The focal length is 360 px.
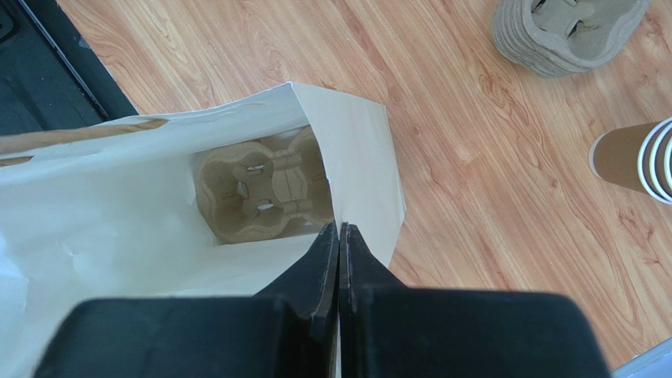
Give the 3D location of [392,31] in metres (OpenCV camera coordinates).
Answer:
(0.065, -0.181, 0.413)

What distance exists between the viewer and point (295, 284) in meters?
0.083

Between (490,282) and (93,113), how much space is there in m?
0.524

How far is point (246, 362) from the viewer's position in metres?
0.031

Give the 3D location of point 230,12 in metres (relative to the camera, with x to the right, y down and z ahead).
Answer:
(-0.120, -0.201, 0.409)

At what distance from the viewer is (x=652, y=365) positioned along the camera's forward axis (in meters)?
0.477

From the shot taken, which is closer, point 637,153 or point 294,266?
point 294,266

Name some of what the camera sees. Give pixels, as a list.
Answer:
- pulp tray (263,189)

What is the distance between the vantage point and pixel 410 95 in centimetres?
42.3

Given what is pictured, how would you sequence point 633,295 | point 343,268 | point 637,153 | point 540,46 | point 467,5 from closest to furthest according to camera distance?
point 343,268, point 540,46, point 637,153, point 467,5, point 633,295

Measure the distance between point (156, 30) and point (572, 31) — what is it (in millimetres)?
448

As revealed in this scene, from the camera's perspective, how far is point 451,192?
1.441 feet

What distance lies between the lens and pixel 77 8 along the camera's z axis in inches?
16.06

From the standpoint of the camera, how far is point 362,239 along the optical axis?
0.120 m

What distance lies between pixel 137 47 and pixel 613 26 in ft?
1.609

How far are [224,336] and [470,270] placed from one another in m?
0.467

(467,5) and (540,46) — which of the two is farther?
(467,5)

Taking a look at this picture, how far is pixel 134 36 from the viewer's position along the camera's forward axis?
41.3cm
